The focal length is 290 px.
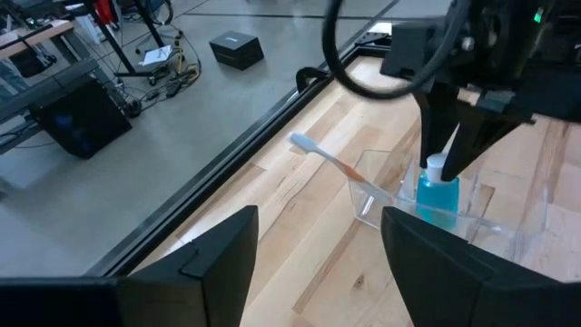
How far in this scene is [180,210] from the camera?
465mm

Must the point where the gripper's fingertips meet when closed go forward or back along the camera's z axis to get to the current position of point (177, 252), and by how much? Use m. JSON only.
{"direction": "back", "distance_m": 0.040}

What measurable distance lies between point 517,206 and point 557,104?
0.224 meters

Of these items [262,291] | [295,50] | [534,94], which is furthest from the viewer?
[295,50]

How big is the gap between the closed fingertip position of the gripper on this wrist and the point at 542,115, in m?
0.172

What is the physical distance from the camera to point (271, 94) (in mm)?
2424

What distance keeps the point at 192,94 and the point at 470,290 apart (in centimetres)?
294.8

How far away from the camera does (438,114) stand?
272mm

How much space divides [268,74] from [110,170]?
152.5cm

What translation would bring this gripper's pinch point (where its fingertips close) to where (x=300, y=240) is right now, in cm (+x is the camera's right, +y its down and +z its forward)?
(0.0, 7.9, 28.0)

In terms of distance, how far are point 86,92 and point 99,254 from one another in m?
1.295

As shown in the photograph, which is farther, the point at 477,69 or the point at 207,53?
the point at 207,53

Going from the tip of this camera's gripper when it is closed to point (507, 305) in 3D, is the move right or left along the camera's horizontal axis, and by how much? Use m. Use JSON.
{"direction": "right", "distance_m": 0.028}

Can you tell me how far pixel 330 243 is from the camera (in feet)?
1.235

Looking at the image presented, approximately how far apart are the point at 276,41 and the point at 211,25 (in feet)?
4.411

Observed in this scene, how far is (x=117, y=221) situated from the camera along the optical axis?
1798 millimetres

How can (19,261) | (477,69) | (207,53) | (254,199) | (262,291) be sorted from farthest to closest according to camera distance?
(207,53)
(19,261)
(254,199)
(262,291)
(477,69)

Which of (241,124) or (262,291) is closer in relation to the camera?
(262,291)

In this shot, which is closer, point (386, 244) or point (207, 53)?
point (386, 244)

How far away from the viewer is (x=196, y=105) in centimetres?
259.4

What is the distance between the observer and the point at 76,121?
2220 mm

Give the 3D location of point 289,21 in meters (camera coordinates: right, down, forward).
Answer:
(-0.047, -1.718, 3.476)

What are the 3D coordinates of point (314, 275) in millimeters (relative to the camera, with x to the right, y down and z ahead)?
(26, 131, 352)

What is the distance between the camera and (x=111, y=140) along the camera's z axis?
246.4cm

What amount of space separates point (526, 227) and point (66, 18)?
319.1cm

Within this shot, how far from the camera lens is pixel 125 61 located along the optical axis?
306.5cm

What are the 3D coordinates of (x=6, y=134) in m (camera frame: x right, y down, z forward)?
(-2.377, -0.259, 2.418)
